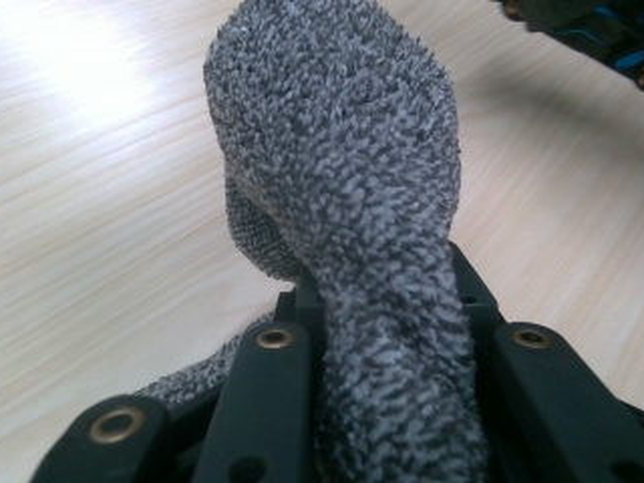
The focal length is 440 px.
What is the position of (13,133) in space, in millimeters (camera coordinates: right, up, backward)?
(-158, 55, -227)

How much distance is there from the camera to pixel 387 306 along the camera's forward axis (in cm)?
7.2

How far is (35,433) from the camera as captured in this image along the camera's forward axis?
0.154m

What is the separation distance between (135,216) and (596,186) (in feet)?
0.894

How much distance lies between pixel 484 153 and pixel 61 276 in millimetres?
240

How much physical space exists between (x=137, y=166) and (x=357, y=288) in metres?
0.188

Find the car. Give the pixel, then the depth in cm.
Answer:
[636,49], 23.3 cm

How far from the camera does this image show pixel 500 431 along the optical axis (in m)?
0.065

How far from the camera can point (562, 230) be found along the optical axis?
0.807 ft

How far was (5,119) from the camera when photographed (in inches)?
9.12

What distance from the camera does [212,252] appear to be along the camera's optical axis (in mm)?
205

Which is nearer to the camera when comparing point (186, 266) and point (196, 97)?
point (186, 266)

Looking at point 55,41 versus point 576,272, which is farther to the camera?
point 55,41

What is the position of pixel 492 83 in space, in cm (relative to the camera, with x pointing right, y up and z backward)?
(12.7, 11.7, -31.9)

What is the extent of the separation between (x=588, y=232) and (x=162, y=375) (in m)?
0.238

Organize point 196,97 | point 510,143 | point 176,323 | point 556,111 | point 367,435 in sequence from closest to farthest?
1. point 367,435
2. point 176,323
3. point 196,97
4. point 510,143
5. point 556,111

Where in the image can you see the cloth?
(353, 182)

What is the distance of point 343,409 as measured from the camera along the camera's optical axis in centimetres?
6.6

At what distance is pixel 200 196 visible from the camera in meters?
0.222
